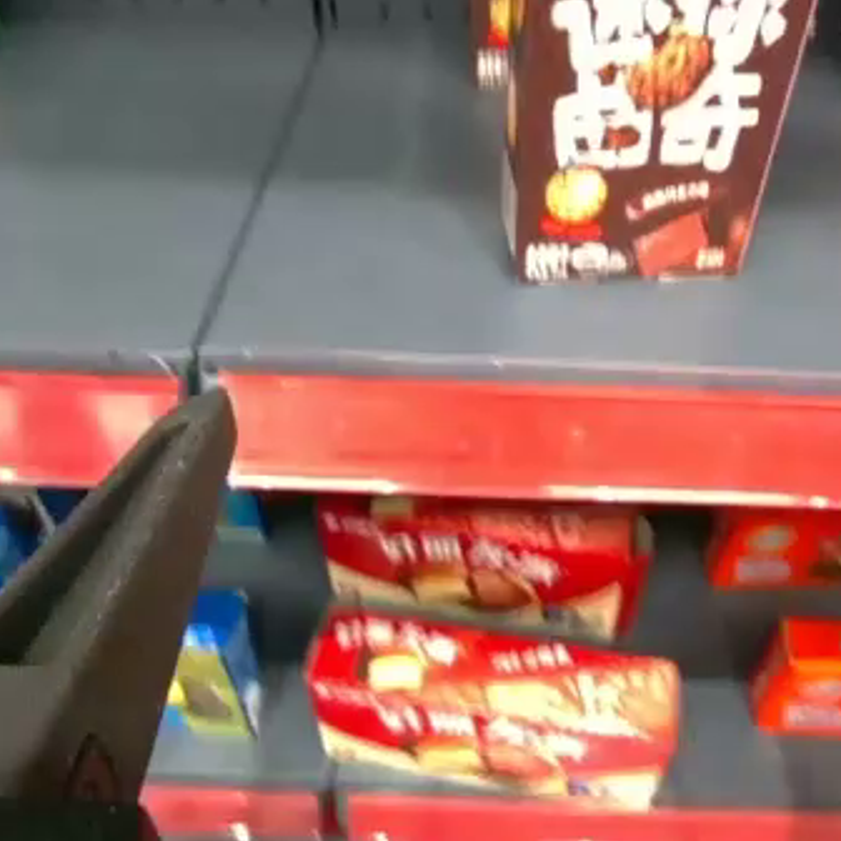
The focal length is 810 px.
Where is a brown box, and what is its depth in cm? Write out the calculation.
Location: (664, 121)
Endpoints: (506, 140), (777, 140)
Apparent size = 777 - 506 = 271 px
Actual size ≈ 9.1 cm
Depth = focal length · actual size / apparent size = 810 · 9.1 / 271 = 27.2 cm
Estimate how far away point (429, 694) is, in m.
0.51
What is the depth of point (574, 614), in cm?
62.7
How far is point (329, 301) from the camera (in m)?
0.30
